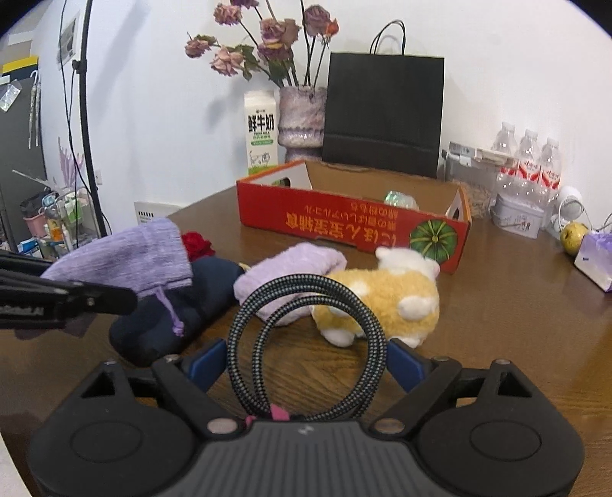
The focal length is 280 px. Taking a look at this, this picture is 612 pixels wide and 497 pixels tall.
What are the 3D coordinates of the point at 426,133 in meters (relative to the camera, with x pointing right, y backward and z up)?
(0.234, -0.475, 0.278)

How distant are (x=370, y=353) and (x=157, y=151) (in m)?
1.145

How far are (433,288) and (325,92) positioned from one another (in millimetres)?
539

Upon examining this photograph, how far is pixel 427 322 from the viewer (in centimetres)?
19.3

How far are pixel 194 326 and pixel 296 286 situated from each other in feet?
0.402

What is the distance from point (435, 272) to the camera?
0.250m

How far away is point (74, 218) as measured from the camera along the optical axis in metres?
1.167

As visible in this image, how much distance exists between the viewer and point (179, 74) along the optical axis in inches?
28.66

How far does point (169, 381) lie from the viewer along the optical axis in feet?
0.233

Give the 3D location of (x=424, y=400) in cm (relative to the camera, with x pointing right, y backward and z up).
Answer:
(3.1, -6.5, -3.3)

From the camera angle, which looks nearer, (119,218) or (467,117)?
(467,117)

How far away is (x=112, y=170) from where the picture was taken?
43.54 inches

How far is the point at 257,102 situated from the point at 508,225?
0.600 metres

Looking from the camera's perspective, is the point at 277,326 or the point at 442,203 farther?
the point at 442,203

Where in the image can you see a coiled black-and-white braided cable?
(244, 317)

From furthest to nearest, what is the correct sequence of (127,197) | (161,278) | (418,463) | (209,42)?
(127,197) > (209,42) > (161,278) > (418,463)

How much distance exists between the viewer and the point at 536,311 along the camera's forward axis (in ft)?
0.845

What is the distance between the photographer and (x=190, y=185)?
0.946m
